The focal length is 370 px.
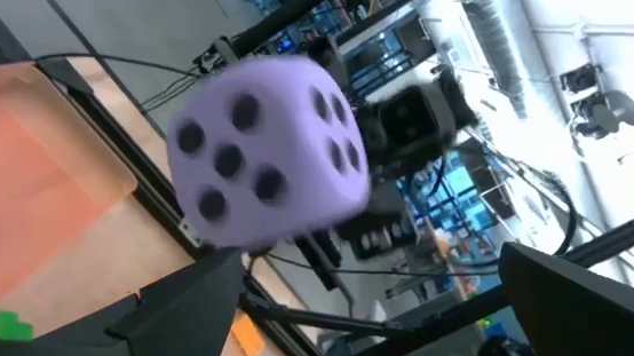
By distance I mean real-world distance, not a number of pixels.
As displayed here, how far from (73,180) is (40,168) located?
0.131ft

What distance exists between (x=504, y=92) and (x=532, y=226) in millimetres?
1645

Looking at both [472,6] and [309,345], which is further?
[472,6]

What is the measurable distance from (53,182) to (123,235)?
108 mm

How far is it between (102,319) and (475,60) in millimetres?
5020

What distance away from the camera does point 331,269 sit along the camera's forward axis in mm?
993

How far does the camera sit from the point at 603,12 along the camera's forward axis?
2.966 m

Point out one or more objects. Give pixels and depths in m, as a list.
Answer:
- die (270, 153): 0.158 m

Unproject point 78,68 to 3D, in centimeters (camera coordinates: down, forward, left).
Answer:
(-17.8, 62.5, 38.8)

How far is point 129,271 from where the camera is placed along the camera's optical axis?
50.3 centimetres

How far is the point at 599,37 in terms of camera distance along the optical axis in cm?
316.5

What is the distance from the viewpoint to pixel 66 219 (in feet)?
1.521

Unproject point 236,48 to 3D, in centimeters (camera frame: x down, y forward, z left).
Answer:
(-33.4, 98.1, 20.7)

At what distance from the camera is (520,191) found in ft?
14.290

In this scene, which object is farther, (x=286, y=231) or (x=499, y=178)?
(x=499, y=178)

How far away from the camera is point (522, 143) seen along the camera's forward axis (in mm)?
4372

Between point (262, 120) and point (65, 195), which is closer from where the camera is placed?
point (262, 120)

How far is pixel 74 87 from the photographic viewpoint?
0.565m
